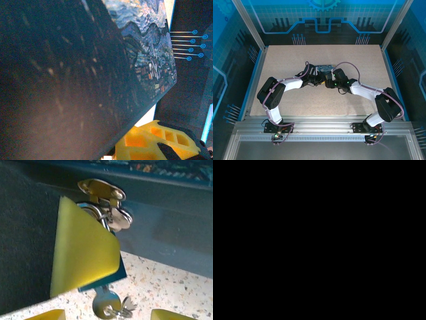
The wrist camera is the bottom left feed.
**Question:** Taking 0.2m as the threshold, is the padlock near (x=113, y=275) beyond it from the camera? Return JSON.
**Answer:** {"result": false}

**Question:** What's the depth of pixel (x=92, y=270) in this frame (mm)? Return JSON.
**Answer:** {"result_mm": 83}

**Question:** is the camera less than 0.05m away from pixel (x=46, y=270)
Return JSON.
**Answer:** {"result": false}

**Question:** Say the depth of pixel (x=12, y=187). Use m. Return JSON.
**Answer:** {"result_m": 0.069}

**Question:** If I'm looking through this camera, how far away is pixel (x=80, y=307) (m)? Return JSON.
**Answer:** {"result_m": 0.192}

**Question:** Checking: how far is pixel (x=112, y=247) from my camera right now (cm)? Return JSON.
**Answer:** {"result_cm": 9.5}

